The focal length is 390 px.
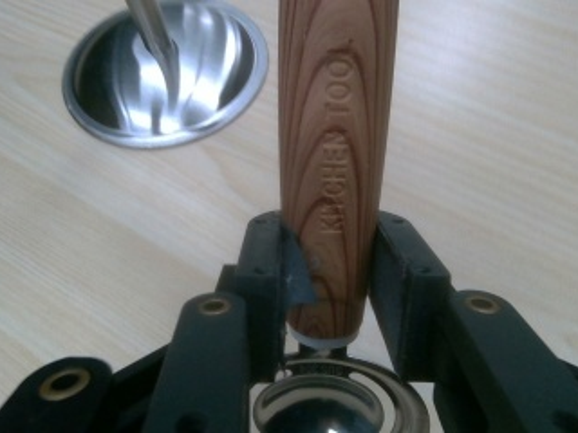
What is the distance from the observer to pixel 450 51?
0.906 ft

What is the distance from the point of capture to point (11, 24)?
308mm

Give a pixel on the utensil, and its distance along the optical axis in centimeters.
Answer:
[342,410], 8.5 centimeters

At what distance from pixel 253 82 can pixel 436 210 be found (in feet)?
0.478

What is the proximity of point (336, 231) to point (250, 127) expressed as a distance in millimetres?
182

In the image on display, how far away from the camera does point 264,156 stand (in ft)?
0.815

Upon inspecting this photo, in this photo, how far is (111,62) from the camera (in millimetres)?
279

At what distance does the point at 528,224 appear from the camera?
22.2 centimetres

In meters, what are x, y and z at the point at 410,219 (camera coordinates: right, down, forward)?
(0.071, 0.002, 0.227)

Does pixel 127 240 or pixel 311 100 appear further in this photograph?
pixel 127 240

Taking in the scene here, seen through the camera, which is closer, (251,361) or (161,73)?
(251,361)

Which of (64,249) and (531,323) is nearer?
(531,323)

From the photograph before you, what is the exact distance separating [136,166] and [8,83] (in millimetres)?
130

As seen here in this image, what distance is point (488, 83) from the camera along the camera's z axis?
0.863ft

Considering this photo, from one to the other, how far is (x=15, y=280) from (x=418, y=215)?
0.235 m

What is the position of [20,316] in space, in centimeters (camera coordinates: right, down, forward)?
(-14.8, 5.5, 21.6)

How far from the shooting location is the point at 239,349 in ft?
0.195

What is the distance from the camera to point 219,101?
0.262 meters
